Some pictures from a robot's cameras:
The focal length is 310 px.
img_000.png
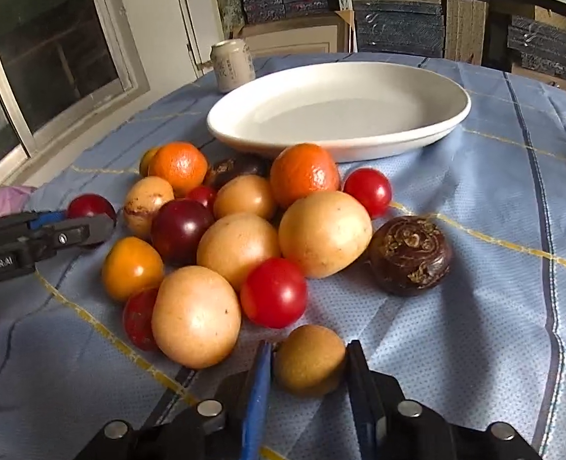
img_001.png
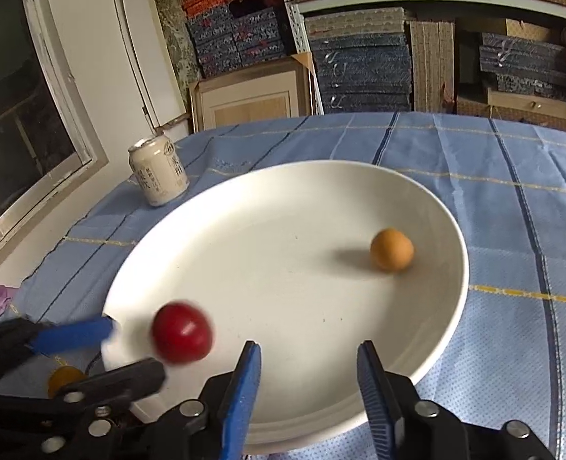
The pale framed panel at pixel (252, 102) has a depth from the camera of 1302 mm.
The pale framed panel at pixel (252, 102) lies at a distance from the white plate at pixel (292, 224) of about 1184 mm.
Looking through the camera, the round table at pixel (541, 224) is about 205 mm away.
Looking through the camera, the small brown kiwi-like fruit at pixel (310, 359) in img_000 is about 105 mm away.
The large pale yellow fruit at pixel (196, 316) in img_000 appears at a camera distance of 119 mm.
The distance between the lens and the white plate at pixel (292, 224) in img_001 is 273 mm.
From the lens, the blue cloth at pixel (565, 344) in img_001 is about 121 mm away.
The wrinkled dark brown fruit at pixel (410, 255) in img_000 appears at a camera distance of 135 mm.
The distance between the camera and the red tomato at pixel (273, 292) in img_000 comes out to 132 mm.
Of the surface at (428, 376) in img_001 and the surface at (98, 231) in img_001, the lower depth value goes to the surface at (428, 376) in img_001.
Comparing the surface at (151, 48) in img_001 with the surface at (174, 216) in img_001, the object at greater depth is the surface at (151, 48) in img_001.
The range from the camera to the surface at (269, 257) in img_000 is 144 mm.
